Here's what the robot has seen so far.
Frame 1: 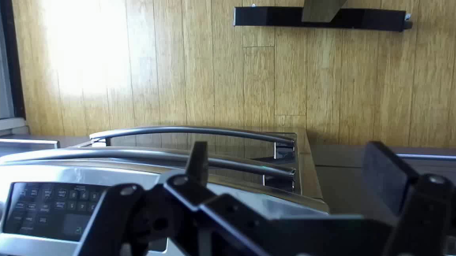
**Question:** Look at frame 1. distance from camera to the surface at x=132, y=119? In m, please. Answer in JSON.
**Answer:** {"value_m": 1.5}

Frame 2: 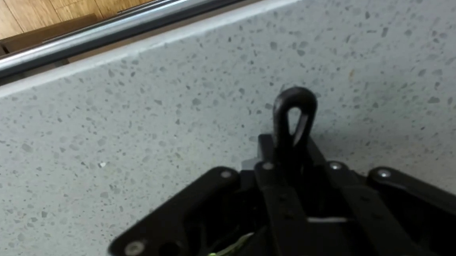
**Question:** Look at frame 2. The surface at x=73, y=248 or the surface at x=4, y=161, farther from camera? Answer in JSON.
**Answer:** {"value": "surface at x=73, y=248"}

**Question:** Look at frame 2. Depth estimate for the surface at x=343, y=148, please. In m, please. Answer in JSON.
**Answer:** {"value_m": 0.2}

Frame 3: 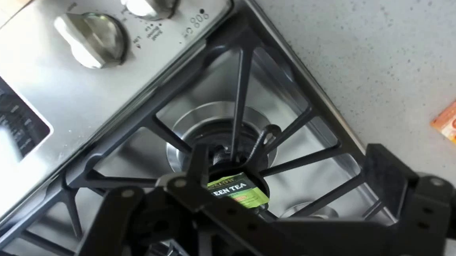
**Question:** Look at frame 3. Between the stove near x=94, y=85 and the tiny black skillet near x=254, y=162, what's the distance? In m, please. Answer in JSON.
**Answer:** {"value_m": 0.2}

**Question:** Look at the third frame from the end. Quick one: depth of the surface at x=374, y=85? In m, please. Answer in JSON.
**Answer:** {"value_m": 1.2}

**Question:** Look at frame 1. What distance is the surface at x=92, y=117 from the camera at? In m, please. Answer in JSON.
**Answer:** {"value_m": 1.5}

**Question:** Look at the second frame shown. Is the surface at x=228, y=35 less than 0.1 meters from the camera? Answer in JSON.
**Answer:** {"value": false}

